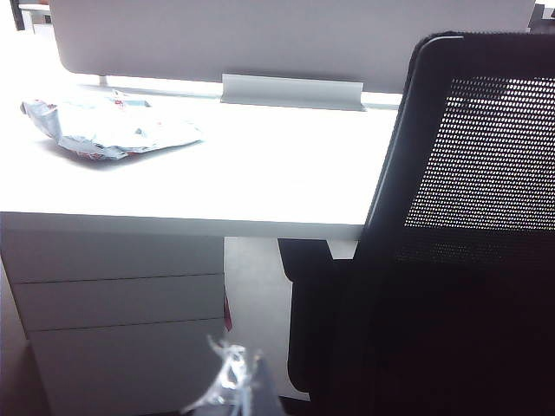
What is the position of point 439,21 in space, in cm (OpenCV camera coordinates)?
(40.1, -48.9, 102.8)

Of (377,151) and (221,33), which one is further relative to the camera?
(221,33)

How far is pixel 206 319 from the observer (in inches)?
35.32

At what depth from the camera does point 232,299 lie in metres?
1.438

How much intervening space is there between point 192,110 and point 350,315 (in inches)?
24.21

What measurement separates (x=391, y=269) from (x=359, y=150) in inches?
13.02

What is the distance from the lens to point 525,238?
457mm

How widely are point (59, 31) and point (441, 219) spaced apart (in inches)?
42.29

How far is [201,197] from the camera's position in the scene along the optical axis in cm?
53.0

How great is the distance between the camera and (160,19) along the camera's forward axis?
1.008 metres

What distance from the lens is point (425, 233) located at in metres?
0.450

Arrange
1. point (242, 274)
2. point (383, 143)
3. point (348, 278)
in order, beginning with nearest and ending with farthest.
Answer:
point (348, 278), point (383, 143), point (242, 274)

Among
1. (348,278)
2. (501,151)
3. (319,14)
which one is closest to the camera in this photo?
(501,151)

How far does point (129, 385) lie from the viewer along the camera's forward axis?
99.1cm

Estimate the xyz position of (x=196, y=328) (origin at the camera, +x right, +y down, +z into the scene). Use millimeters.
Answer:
(-204, 275, 910)

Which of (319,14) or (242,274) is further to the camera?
(242,274)

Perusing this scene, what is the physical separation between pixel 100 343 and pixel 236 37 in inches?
32.39

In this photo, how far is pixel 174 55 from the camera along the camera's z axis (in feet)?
3.465

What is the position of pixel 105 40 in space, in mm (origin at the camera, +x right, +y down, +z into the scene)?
(-470, -443, 1037)

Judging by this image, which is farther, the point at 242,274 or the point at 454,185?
the point at 242,274

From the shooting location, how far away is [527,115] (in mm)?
361

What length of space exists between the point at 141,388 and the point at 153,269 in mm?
386

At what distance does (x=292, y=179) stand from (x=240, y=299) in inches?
36.63
